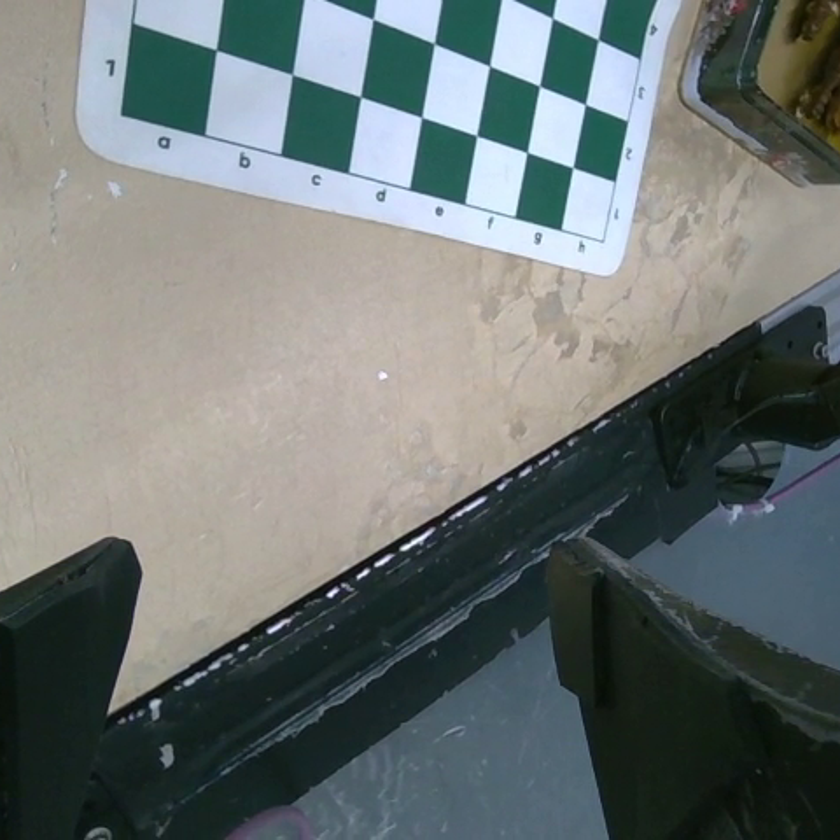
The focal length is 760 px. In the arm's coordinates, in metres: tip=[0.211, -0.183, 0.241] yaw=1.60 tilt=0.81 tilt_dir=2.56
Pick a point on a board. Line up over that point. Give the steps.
Board: pixel (443, 118)
Spot straight below the gripper: (109, 394)
Error right in the image ≈ 0.176 m
Error up in the image ≈ 0.137 m
Image right, in the arm's axes = (cos(yaw), sin(yaw)) = (cos(1.60), sin(1.60)) = (-0.029, 1.000)
Image up, in the arm's axes = (-sin(yaw), cos(yaw)) = (-1.000, -0.029)
Move = error right × image right + error up × image up = 0.176 × (-0.029, 1.000) + 0.137 × (-1.000, -0.029) = (-0.142, 0.172) m
Target = tip + move = (0.211, -0.183) + (-0.142, 0.172) = (0.069, -0.011) m
Length of the move = √((-0.142)² + 0.172²) = 0.223 m
Already lined up (within 0.02 m)? 0.223 ≥ 0.02, so no
